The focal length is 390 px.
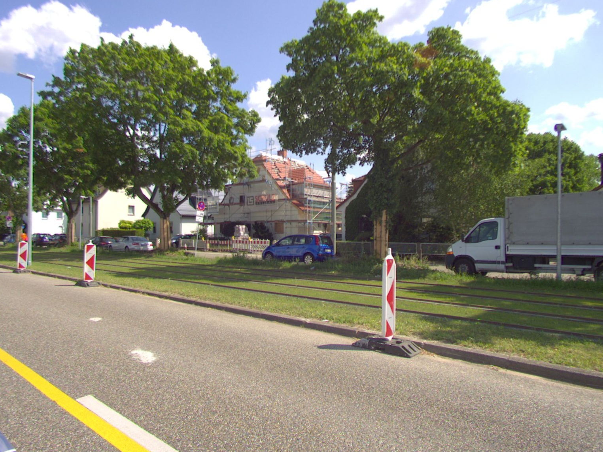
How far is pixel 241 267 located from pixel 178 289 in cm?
837

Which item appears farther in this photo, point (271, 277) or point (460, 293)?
point (271, 277)

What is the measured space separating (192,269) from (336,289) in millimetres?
8631

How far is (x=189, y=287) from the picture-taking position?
11073mm

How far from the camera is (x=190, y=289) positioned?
1055 centimetres

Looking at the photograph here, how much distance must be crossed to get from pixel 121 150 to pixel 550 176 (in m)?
38.1

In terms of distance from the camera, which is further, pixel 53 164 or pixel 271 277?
pixel 53 164

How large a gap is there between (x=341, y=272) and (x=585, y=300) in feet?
25.8

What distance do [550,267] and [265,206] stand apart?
28.2 m

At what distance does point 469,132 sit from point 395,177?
3.48 m

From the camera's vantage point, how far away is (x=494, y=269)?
45.1 feet

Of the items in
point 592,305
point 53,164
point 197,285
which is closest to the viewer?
point 592,305

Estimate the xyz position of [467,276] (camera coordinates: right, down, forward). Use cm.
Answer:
(529, 156, 1278)

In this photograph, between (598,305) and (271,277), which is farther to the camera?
(271,277)

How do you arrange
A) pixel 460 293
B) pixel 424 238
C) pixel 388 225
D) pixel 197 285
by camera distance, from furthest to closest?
1. pixel 424 238
2. pixel 388 225
3. pixel 197 285
4. pixel 460 293

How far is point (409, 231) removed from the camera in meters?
24.8

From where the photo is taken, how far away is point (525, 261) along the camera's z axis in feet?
42.7

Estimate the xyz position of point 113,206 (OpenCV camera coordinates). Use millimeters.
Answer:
(-29637, -3027, 61097)

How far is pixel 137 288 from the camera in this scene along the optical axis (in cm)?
1038

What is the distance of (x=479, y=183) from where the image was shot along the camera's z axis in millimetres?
23004

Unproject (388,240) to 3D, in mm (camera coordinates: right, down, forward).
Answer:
(3633, 585, 16733)

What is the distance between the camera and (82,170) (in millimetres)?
35693

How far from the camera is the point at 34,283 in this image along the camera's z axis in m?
11.9
